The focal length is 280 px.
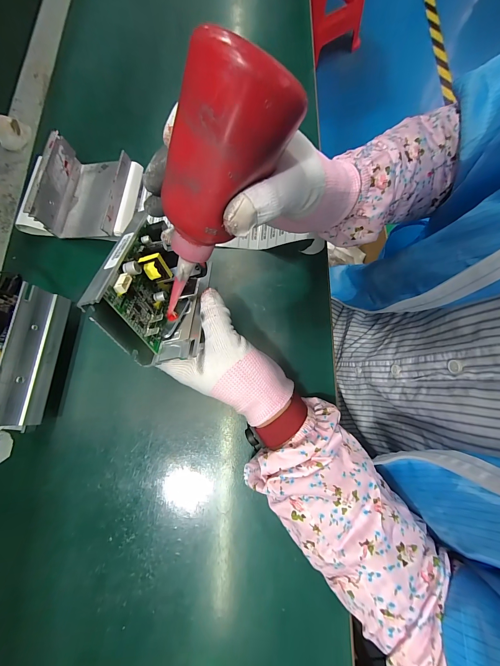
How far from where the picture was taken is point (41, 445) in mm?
289

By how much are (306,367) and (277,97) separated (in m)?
0.236

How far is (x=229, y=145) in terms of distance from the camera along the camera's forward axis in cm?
13.6

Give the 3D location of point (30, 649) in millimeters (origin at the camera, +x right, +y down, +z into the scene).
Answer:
(-201, 291, 252)

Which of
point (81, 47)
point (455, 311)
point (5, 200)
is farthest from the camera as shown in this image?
point (81, 47)

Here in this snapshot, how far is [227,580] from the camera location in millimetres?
253

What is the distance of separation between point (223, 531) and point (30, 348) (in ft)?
0.841

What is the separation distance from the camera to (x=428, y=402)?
245 millimetres

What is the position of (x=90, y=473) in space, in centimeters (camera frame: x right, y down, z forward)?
(-16.3, 14.3, 28.0)

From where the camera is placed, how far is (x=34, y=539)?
27.1cm

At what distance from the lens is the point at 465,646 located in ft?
0.567

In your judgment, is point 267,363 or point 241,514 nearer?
point 267,363

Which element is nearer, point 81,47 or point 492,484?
point 492,484

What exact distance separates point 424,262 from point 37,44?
671mm

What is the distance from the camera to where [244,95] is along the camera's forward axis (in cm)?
12.3

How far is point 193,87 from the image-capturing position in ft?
0.431

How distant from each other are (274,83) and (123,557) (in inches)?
14.91

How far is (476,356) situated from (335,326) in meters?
0.274

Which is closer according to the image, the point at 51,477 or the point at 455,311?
the point at 455,311

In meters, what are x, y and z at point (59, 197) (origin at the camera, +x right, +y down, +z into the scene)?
(-0.231, -0.164, 0.334)

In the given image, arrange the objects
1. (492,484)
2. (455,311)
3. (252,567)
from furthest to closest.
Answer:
(252,567), (455,311), (492,484)

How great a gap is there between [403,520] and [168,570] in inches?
8.49

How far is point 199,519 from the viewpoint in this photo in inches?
10.64
